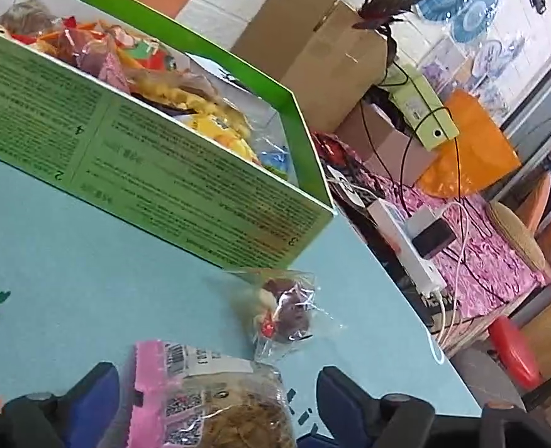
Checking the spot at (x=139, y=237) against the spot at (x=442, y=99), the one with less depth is the spot at (x=139, y=237).
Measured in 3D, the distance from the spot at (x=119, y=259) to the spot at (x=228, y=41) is 74 cm.
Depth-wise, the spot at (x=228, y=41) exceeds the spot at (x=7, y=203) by 66 cm.
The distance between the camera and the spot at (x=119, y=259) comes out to 23 cm.
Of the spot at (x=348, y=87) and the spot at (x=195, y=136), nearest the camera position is the spot at (x=195, y=136).
